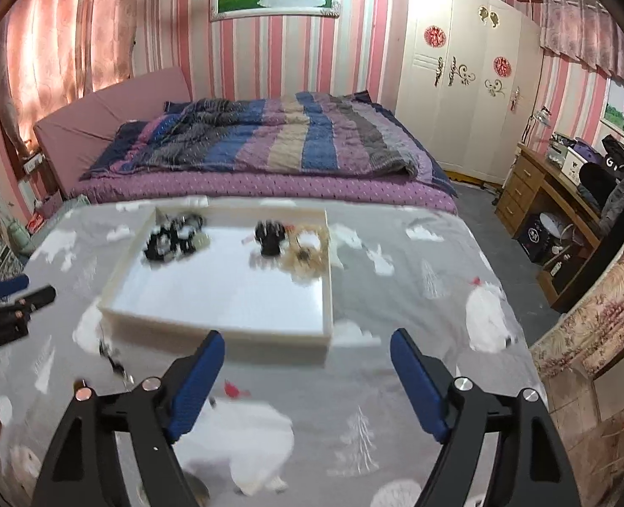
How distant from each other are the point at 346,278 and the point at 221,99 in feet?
6.042

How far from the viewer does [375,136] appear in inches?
56.50

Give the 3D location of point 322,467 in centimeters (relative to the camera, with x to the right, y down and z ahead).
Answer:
(1.2, 21.7, 19.9)

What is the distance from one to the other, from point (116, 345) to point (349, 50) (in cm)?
295.0

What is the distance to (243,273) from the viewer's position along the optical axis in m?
0.374

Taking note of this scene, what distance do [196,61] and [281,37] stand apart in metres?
0.968

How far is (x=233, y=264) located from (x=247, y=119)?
4.865ft

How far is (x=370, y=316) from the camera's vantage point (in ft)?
1.108

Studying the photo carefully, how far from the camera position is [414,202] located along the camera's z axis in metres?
1.087

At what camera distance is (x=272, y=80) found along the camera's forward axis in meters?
2.337

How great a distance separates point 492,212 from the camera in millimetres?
2042

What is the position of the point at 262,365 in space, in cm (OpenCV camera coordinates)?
(-5.7, 12.9, 27.9)

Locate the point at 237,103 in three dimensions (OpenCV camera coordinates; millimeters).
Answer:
(-527, -1084, 1602)

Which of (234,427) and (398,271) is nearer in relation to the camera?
(234,427)

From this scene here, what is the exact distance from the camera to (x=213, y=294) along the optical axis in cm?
34.3

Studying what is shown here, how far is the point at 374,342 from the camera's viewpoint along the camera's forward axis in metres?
0.310

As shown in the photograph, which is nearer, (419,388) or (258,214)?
(419,388)

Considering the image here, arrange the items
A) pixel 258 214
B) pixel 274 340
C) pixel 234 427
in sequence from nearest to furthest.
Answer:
pixel 234 427, pixel 274 340, pixel 258 214

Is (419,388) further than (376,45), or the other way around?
(376,45)

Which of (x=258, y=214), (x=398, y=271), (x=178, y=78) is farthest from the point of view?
(x=178, y=78)

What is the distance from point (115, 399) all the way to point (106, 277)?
399mm

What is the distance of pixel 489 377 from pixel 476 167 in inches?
108.74

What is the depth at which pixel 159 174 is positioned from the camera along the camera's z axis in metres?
1.118
